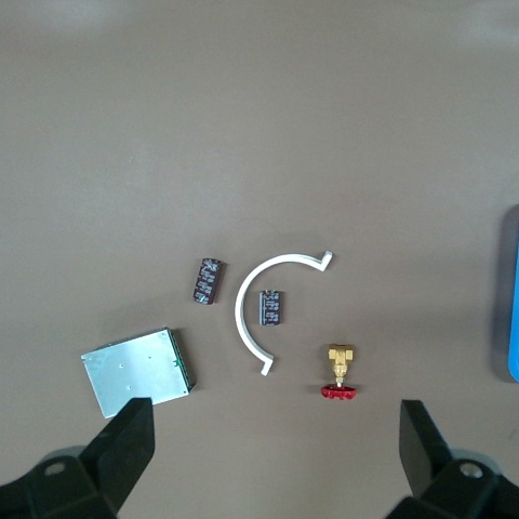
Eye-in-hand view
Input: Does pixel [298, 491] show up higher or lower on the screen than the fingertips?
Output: lower
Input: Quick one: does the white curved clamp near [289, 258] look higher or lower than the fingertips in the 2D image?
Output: higher
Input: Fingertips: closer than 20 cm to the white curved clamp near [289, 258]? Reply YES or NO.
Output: NO
